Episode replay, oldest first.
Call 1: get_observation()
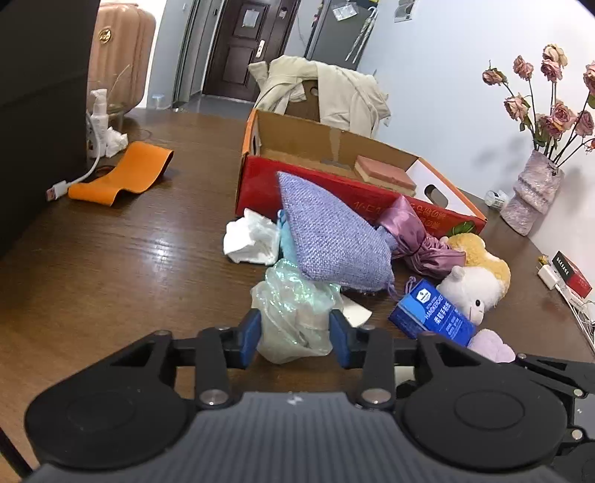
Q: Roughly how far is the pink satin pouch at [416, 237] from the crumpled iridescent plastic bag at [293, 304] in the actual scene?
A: 0.172 m
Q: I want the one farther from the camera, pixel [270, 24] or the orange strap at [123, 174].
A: Pixel [270, 24]
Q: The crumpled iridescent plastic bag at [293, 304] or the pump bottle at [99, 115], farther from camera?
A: The pump bottle
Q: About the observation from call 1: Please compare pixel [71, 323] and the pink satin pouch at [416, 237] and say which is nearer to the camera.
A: Pixel [71, 323]
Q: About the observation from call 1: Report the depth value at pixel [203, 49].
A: 3.212 m
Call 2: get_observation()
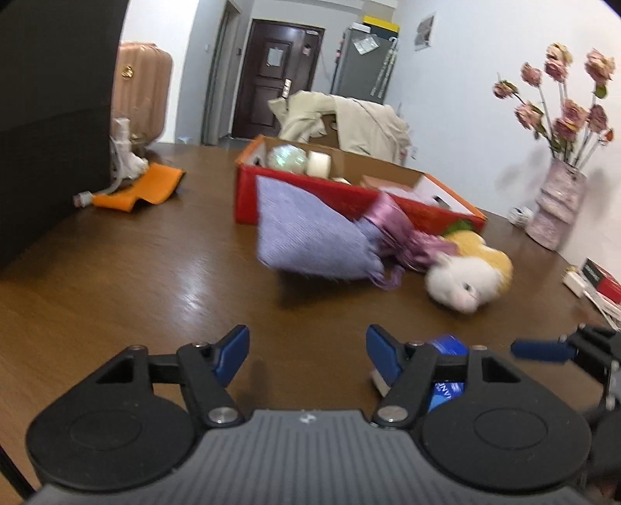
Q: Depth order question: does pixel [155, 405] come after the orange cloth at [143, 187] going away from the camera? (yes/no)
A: No
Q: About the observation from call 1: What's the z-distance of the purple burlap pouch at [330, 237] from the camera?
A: 0.181 m
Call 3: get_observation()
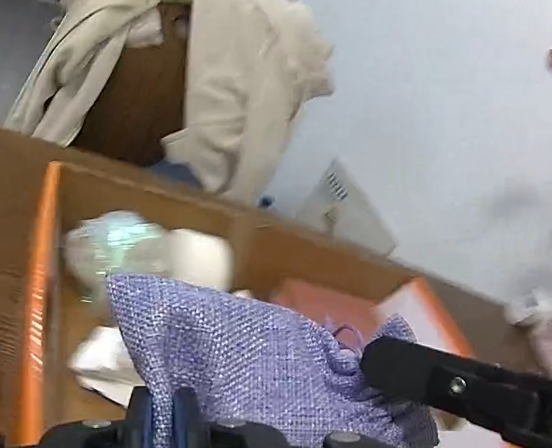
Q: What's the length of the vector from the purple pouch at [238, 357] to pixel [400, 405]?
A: 0.064 m
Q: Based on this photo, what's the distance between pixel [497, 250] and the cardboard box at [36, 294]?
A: 0.964 m
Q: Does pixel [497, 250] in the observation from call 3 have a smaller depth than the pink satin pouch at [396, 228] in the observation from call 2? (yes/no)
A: No
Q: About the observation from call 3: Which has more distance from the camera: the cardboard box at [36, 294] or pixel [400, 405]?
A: The cardboard box at [36, 294]
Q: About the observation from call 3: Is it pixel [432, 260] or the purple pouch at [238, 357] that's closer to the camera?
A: The purple pouch at [238, 357]
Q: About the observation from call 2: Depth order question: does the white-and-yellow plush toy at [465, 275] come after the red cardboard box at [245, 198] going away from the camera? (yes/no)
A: No
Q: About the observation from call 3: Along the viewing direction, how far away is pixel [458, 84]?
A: 1.208 m
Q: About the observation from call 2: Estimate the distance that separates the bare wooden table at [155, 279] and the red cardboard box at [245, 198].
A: 0.139 m
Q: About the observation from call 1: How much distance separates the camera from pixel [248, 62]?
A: 3.698 m
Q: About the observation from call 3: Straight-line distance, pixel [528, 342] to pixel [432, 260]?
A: 0.413 m
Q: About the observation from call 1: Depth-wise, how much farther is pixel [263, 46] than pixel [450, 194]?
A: 3.155 m
